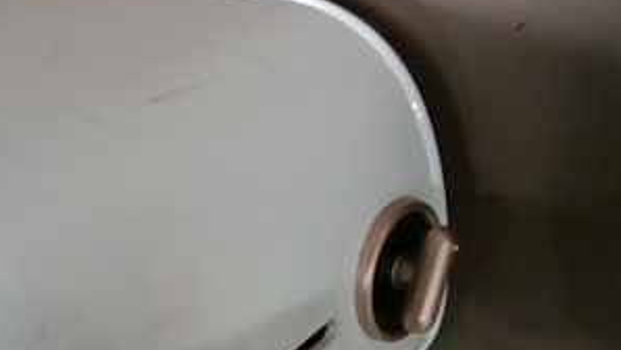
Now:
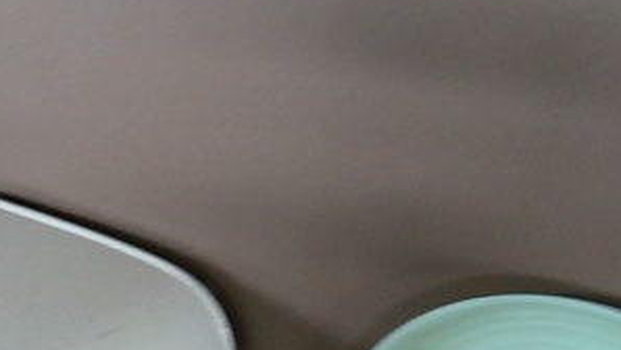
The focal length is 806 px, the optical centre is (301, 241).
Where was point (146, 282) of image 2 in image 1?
[260, 18]
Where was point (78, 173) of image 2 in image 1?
out of view
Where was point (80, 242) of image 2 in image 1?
out of view
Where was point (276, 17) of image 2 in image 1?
out of view
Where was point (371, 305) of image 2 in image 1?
out of view
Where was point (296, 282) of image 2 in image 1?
out of view
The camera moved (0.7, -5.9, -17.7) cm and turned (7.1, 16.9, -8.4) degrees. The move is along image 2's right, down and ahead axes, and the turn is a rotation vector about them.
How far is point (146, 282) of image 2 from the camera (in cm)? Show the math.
Match in image 1: (260, 18)
Lens distortion: small
Without the rotation = (260, 18) rotated by (-7.1, -16.9, 8.4) degrees = (44, 92)
Parallax in y = 92 - 282 = -190 px
Pixels from centre = 92 - 241 = -149 px
Depth = (focal length * move down - pixels from centre * move ahead) / parallax = (806 * (-5.9) - (-149) * (-17.7)) / (-190) = (-4755.4 - 2637.3) / (-190) = -7392.7 / (-190) = 38.9 cm
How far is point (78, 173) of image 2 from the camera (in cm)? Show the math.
Match in image 1: out of view, so can't triangulate
Depth ≈ 43.5 cm
